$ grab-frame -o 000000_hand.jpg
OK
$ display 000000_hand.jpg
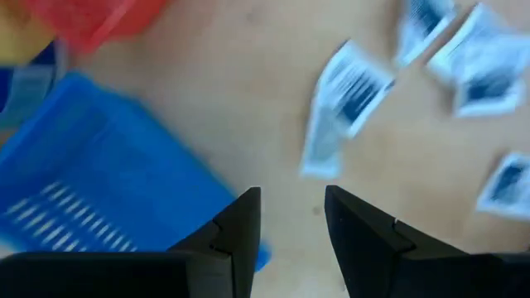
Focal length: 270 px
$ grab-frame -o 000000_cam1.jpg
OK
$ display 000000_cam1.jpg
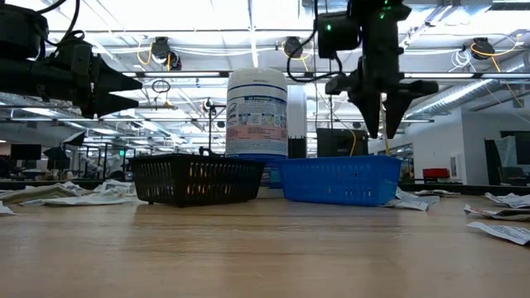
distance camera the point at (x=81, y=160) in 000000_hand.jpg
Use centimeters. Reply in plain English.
Approximately 20.5cm.
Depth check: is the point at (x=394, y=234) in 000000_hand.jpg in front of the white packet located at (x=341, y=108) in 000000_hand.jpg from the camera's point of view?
yes
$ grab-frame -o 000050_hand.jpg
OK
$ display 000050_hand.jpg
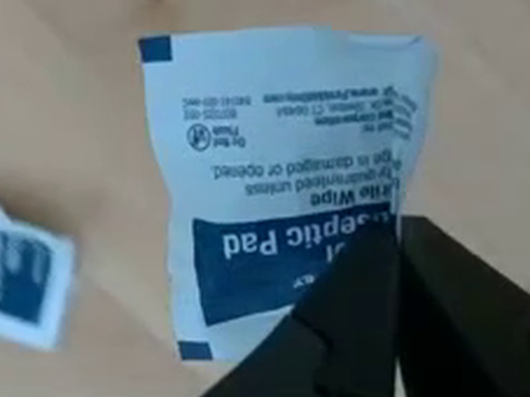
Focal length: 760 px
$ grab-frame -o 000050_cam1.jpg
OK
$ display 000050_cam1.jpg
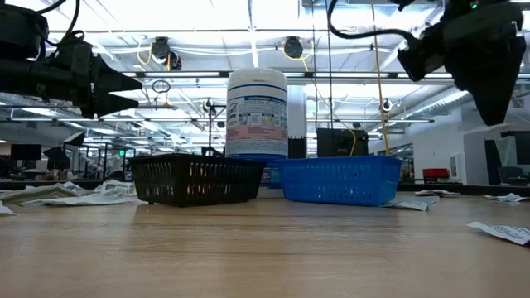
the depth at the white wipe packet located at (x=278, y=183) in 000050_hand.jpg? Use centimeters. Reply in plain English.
Somewhere near 12.2cm.
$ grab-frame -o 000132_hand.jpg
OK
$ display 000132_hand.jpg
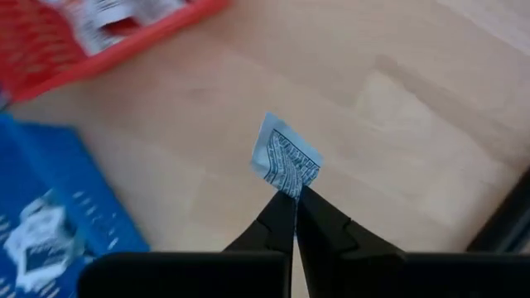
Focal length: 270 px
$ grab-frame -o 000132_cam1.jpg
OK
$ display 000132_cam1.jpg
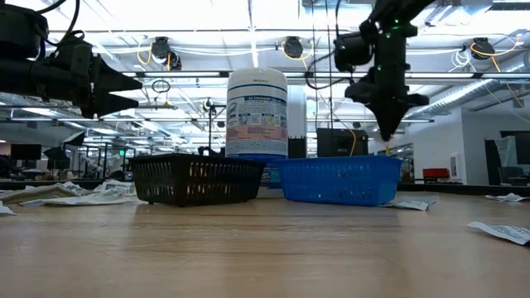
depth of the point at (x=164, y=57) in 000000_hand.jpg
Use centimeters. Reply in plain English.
About 18.8cm.
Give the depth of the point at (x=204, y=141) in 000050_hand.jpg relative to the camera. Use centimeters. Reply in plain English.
The point at (x=204, y=141) in 000050_hand.jpg sits about 12.2cm away.
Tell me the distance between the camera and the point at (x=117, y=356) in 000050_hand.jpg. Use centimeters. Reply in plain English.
Looks like 23.9cm.
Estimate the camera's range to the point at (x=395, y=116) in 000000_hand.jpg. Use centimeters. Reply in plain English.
About 20.0cm from the camera.
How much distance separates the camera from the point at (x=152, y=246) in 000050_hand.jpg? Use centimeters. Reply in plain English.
Somewhere near 21.9cm.
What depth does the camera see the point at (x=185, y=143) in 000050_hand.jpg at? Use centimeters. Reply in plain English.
Close to 12.3cm.
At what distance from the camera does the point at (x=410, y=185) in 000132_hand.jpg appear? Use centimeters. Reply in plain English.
I'd say 22.3cm.
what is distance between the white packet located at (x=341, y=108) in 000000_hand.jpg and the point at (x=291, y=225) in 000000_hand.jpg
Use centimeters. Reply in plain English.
About 10.3cm apart.
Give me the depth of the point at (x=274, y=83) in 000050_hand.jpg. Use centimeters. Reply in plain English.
11.9cm or so.
